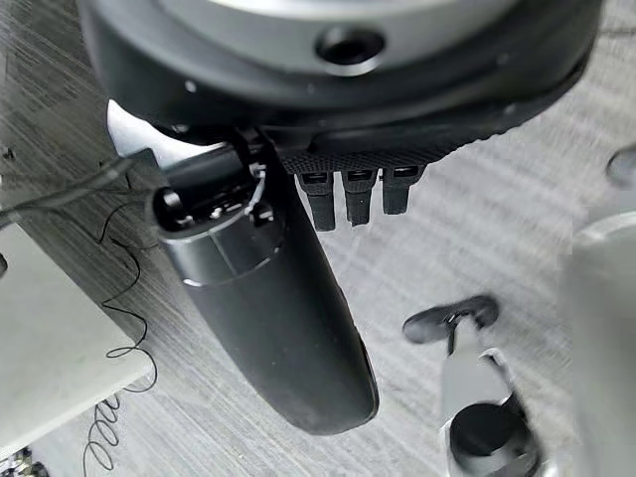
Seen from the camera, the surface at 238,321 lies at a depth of 0.08 m.
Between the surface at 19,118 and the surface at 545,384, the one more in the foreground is the surface at 545,384.
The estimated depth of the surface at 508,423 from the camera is 0.32 m.
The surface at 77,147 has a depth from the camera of 0.97 m.
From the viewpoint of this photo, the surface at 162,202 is 0.07 m away.
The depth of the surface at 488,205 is 0.55 m.
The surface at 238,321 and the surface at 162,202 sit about 0.03 m from each other.
